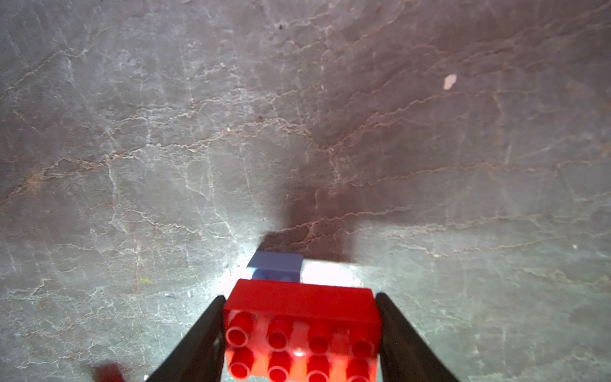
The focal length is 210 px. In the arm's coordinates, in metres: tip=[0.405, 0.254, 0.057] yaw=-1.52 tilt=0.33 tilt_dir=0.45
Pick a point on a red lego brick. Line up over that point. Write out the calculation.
Red lego brick: pixel (304, 332)
Spot straight below the gripper: (303, 309)
Offset right in the image: about 0.002 m
Offset up in the image: about 0.000 m
Image right, in the arm's axes = (cos(yaw), sin(yaw)) = (cos(-1.52), sin(-1.52)) = (0.051, -0.999)
Image up, in the arm's axes = (-sin(yaw), cos(yaw)) = (0.999, 0.051)
Move = offset right * image right + offset up * image up = 0.002 * (0.051, -0.999) + 0.000 * (0.999, 0.051) = (0.000, -0.002) m
Target = tip + move = (0.405, 0.254) + (0.000, -0.002) = (0.405, 0.252) m
Length of the move = sqrt(0.000^2 + (-0.002)^2) = 0.002 m
Already lined up (within 0.02 m)? 0.002 < 0.02, so yes
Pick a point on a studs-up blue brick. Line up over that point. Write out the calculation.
Studs-up blue brick: pixel (270, 265)
Spot straight below the gripper: (303, 309)
Offset right in the image: about -0.023 m
Offset up in the image: about 0.003 m
Image right, in the arm's axes = (cos(yaw), sin(yaw)) = (cos(-1.52), sin(-1.52)) = (0.051, -0.999)
Image up, in the arm's axes = (-sin(yaw), cos(yaw)) = (0.999, 0.051)
Move = offset right * image right + offset up * image up = -0.023 * (0.051, -0.999) + 0.003 * (0.999, 0.051) = (0.002, 0.023) m
Target = tip + move = (0.405, 0.254) + (0.002, 0.023) = (0.407, 0.277) m
Length of the move = sqrt(0.002^2 + 0.023^2) = 0.023 m
Already lined up (within 0.02 m)? 0.023 >= 0.02, so no
